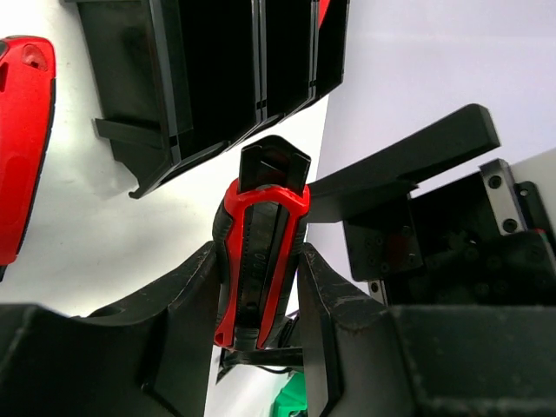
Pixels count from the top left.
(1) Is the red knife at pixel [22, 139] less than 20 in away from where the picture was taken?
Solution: Yes.
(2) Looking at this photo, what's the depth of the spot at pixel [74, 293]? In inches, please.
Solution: 11.0 in.
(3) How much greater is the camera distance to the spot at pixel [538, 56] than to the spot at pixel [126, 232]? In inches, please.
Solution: 10.7 in.
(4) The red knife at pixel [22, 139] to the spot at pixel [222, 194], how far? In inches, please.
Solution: 9.9 in.
